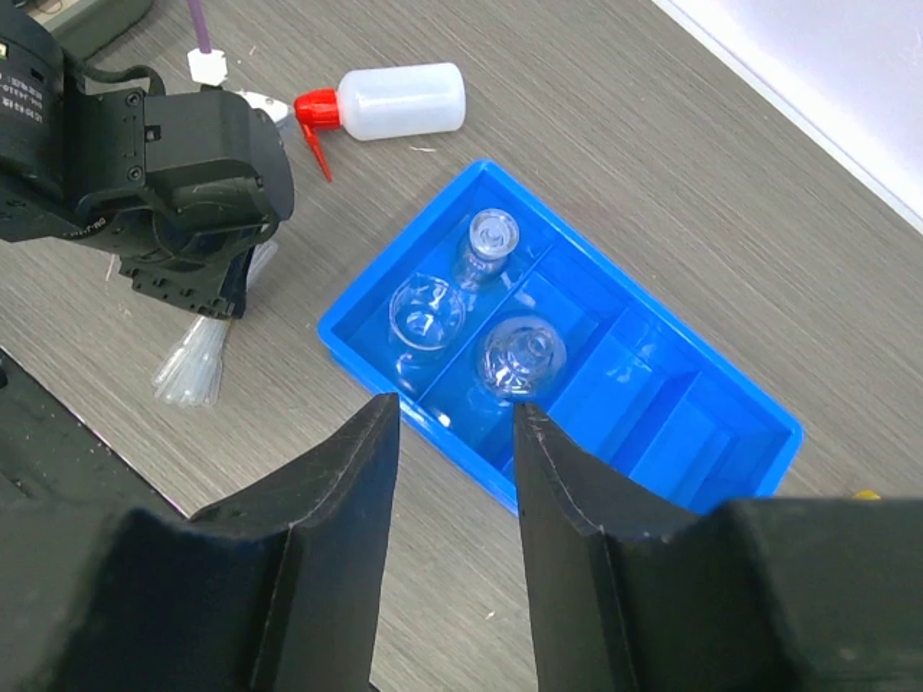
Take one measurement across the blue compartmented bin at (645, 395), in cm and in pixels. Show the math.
True span ≈ 19.9 cm
Edge pixels: (481, 483), (644, 291)
Apparent span = √((644 - 481)² + (483 - 291)²) = 252 px
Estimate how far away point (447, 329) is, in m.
0.444
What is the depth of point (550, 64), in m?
0.585
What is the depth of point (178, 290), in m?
0.373
